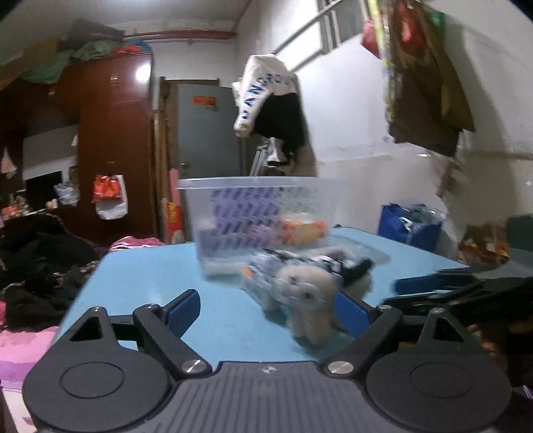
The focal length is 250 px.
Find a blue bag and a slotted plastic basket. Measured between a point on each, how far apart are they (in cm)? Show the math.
Blue bag: at (396, 226), depth ~ 79.5 cm
Slotted plastic basket: at (237, 217), depth ~ 37.3 cm
Gap in the image plane ~ 50.6 cm
Depth gap = 79.5 - 37.3 = 42.2 cm
Straight-line distance = sqrt(gap in the image plane**2 + depth gap**2) = sqrt(50.6**2 + 42.2**2) = 65.9 cm
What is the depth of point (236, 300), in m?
0.266
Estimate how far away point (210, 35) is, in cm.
242.5
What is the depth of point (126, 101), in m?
1.953
